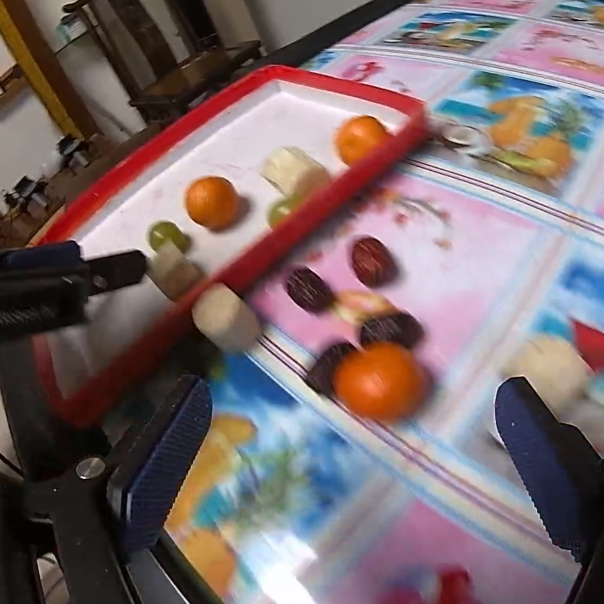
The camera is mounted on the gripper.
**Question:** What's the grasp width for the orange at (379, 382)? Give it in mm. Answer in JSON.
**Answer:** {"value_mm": 33}

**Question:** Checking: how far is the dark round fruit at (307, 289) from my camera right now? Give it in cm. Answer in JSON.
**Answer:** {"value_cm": 20.7}

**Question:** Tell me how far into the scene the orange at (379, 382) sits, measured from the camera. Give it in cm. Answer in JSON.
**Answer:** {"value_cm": 15.3}

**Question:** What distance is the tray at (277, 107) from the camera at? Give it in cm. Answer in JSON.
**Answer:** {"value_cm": 37.0}

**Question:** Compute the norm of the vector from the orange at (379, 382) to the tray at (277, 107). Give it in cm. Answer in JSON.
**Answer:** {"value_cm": 30.1}

